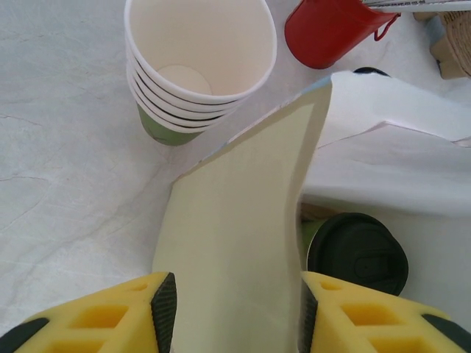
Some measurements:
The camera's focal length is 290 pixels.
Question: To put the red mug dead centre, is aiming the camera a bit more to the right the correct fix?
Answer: yes

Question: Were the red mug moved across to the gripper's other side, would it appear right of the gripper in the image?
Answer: no

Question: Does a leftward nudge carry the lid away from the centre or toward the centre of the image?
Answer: toward the centre

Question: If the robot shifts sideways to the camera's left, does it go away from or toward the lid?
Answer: away from

